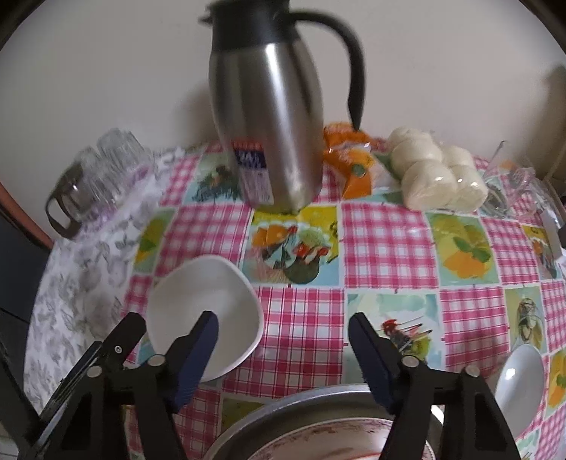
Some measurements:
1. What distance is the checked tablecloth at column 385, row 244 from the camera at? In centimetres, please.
26 centimetres
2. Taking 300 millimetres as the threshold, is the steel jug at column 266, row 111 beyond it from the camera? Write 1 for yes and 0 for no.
0
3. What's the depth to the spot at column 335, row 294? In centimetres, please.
24 centimetres
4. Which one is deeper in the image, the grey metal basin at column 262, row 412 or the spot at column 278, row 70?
The spot at column 278, row 70
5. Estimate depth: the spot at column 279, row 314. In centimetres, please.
23 centimetres
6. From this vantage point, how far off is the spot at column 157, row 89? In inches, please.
13 inches
